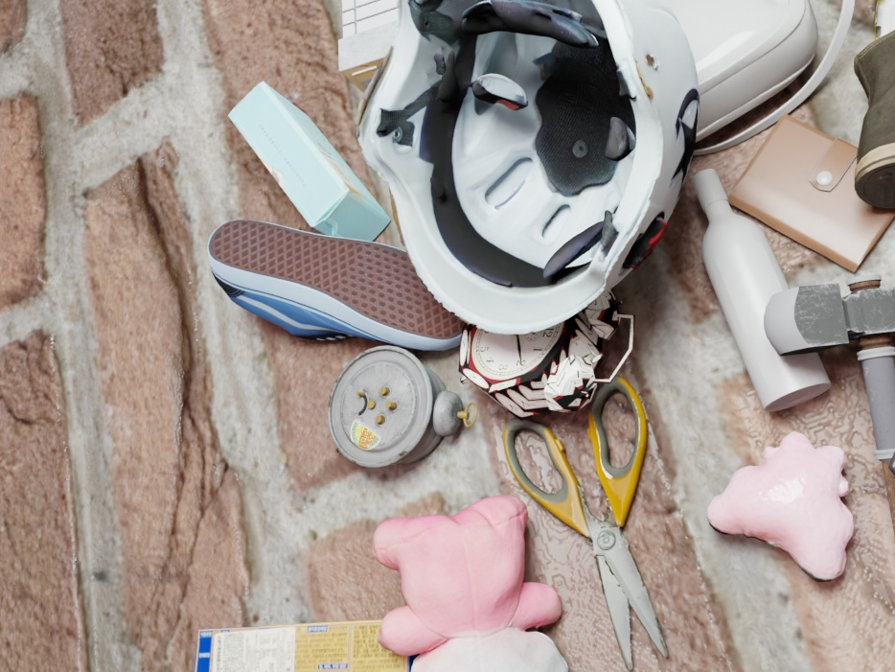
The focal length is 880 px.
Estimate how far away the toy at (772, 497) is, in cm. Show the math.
Edges: (709, 502), (844, 570)
True size across the line of sight ≈ 10.7 cm
Size in pixels = √((844 − 709)² + (570 − 502)²) = 151 px
Depth = focal length × true size / size in pixels = 880 × 10.7 / 151 = 62.4 cm
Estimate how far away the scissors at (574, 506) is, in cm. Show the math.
Edges: (531, 421), (631, 669)
True size across the line of sight ≈ 21.1 cm
Size in pixels = √((631 − 531)² + (669 − 421)²) = 267 px
Depth = focal length × true size / size in pixels = 880 × 21.1 / 267 = 69.5 cm
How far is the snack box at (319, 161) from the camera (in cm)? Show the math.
Edges: (251, 89), (373, 241)
True size across the line of sight ≈ 18.5 cm
Size in pixels = √((373 − 251)² + (241 − 89)²) = 195 px
Depth = focal length × true size / size in pixels = 880 × 18.5 / 195 = 83.5 cm
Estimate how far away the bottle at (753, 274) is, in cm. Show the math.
Edges: (700, 170), (802, 403)
True size across the line of sight ≈ 19.5 cm
Size in pixels = √((802 − 700)² + (403 − 170)²) = 254 px
Depth = focal length × true size / size in pixels = 880 × 19.5 / 254 = 67.6 cm
